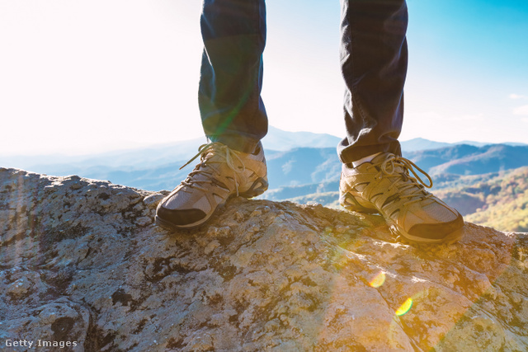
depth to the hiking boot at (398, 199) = 64.6 cm
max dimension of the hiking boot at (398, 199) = 27.6 cm
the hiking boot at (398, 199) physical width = 12.6 cm
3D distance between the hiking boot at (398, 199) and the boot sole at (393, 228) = 5.9 cm
